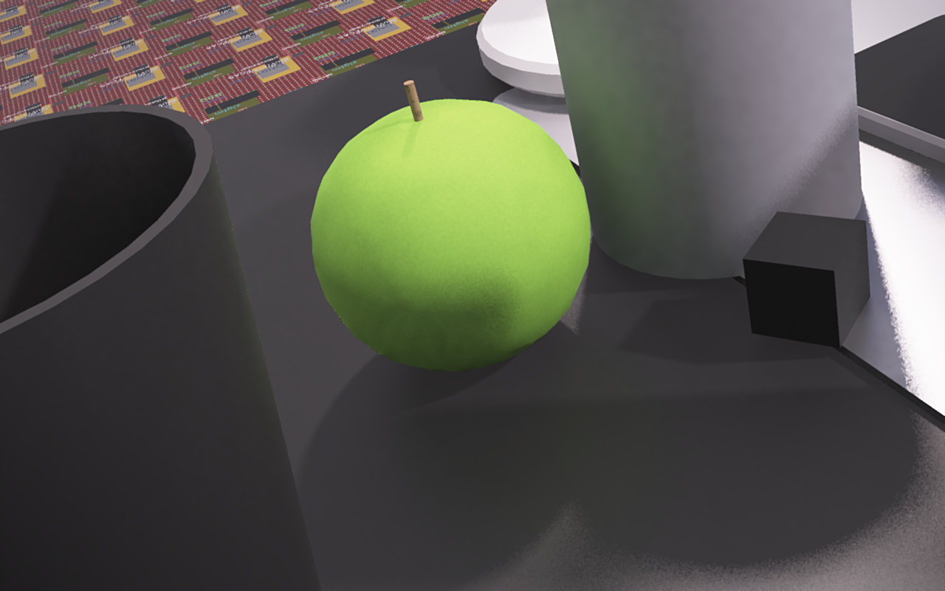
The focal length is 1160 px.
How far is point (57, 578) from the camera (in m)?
0.185
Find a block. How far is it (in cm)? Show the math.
Location: (808, 278)
Edge pixels: (799, 340), (813, 215)
Size in the image = √((813 − 799)² + (340 − 215)²) = 126 px
True size ≈ 3.2 cm
Distance = focal length × true size / size in the image = 1160 × 3.2 / 126 = 29.5 cm
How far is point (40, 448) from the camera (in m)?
0.171
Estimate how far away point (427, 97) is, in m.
0.487
